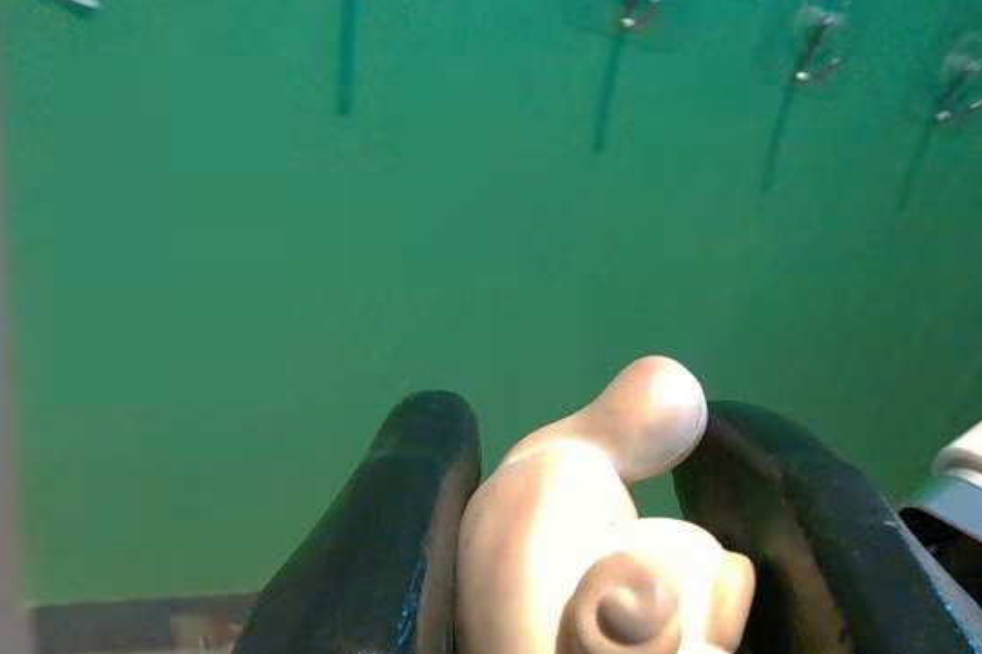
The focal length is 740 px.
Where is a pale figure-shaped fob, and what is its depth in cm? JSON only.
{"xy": [604, 615], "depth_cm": 6.9}
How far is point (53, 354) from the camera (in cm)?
27.0
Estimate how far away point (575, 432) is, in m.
0.09
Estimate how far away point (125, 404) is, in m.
0.29
